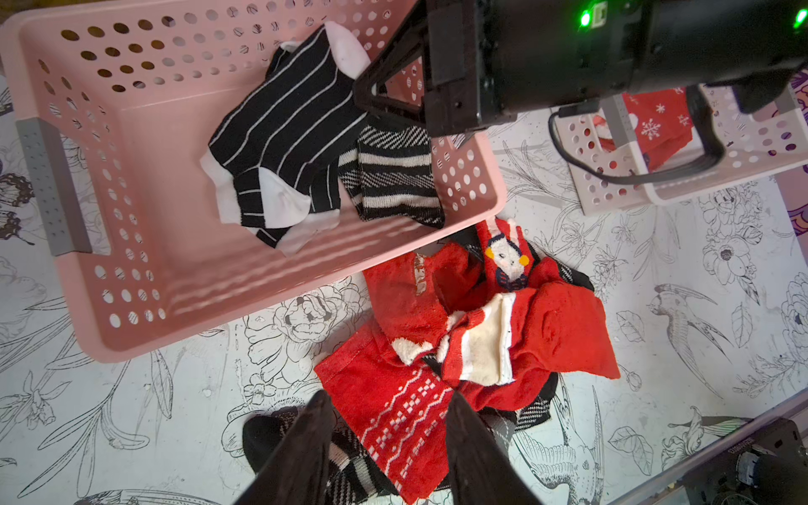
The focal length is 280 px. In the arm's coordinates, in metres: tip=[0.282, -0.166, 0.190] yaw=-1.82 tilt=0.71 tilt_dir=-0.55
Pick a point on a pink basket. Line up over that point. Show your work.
Pink basket: pixel (141, 70)
Spot straight below the gripper: (346, 347)
Gap right in the picture ≈ -0.171 m
Gap up in the picture ≈ 0.206 m
Picture right, in the arm's axes = (cos(yaw), sin(yaw)) = (cos(-1.82), sin(-1.82)) = (-0.247, -0.969)
Picture up, in the arm's axes = (-sin(yaw), cos(yaw)) = (0.969, -0.247)
Move = gap right × picture right + gap up × picture up = -0.171 × (-0.247, -0.969) + 0.206 × (0.969, -0.247) = (0.242, 0.115) m
New position = tip + move = (0.282, -0.166) + (0.242, 0.115) = (0.524, -0.051) m
Length of the move = √(0.242² + 0.115²) = 0.268 m
Lined up already (within 0.02 m)? 0.268 ≥ 0.02, so no
